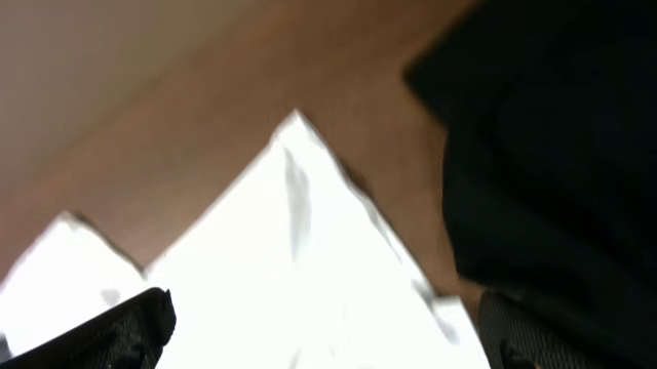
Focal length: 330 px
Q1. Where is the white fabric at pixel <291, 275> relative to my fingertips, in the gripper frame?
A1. left by 3.0 cm; down by 11.6 cm; forward by 15.2 cm

